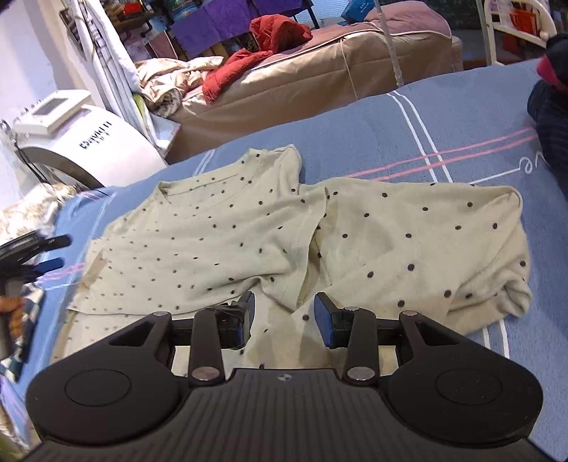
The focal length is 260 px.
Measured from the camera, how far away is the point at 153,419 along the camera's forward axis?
37 mm

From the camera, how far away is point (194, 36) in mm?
1479

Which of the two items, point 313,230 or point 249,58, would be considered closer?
point 313,230

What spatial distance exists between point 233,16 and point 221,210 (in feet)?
6.054

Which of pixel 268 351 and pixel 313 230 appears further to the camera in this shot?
pixel 313 230

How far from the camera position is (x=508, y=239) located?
0.128 metres

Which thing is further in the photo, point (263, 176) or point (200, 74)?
point (200, 74)

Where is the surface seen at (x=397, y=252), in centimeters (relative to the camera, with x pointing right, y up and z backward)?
(7.2, -1.3, -15.9)

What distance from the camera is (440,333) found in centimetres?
7.0

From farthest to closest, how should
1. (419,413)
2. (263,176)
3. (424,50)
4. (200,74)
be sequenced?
(200,74) > (424,50) > (263,176) > (419,413)

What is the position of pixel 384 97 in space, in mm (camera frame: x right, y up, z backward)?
(138, 188, -318)

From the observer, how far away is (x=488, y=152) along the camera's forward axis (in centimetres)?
18.2

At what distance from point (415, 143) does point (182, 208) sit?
29.7 centimetres

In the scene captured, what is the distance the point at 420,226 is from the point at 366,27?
3.088 ft

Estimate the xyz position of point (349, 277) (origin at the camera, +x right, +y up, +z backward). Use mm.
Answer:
(37, -27, -151)

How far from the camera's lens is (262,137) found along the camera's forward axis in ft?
1.237

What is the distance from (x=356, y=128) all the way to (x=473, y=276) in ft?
0.739

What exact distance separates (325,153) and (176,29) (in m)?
2.028

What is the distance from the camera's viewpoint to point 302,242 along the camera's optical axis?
0.203 meters

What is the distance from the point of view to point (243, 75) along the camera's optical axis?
2.970 ft

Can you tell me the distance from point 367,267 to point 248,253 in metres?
0.114

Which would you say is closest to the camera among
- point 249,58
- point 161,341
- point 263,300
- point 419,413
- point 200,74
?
point 419,413

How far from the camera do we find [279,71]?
84.5 centimetres
